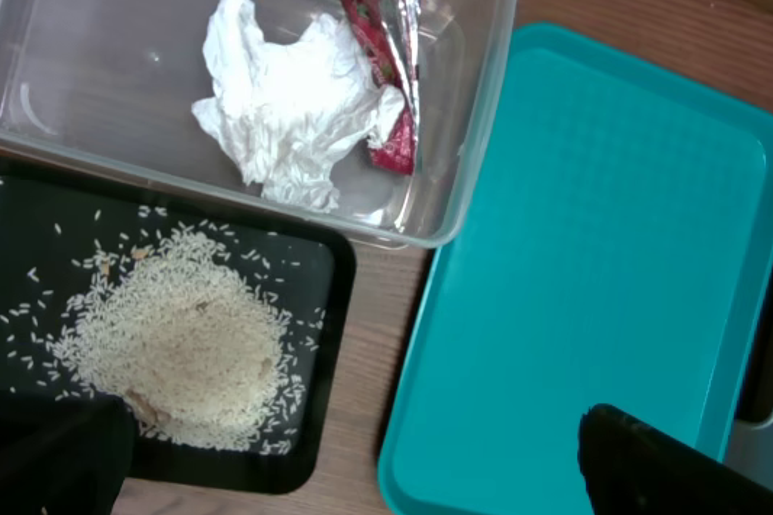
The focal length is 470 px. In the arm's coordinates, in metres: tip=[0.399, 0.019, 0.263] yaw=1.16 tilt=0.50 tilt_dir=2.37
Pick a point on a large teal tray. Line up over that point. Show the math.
Large teal tray: at (599, 274)
Where the gripper would land: (290, 303)
Error right in the picture ≈ 0.262 m
Error up in the picture ≈ 0.022 m
Picture right, in the arm's axes = (cos(yaw), sin(yaw)) = (cos(1.16), sin(1.16)) = (0.399, 0.917)
Picture up, in the arm's axes = (-sin(yaw), cos(yaw)) = (-0.917, 0.399)
Move = error right * picture right + error up * picture up = 0.262 * (0.399, 0.917) + 0.022 * (-0.917, 0.399) = (0.084, 0.249) m
New position = tip + move = (0.399, 0.019) + (0.084, 0.249) = (0.483, 0.268) m
Distance to move = sqrt(0.084^2 + 0.249^2) = 0.263 m
Lined up before the move (within 0.02 m)? 0.263 >= 0.02, so no
